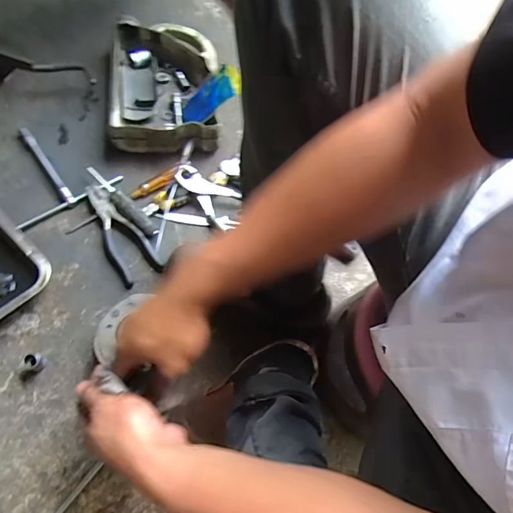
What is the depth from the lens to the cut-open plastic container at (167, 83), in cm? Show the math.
Edges: (163, 23), (163, 153)
Physical size across the line of sight ≈ 26.8 cm
Apparent size = 153 − 23 = 130 px
Focal length ≈ 390 px
Distance from the camera = focal length × physical size ÷ apparent size = 390 × 26.8 ÷ 130 = 80.4 cm
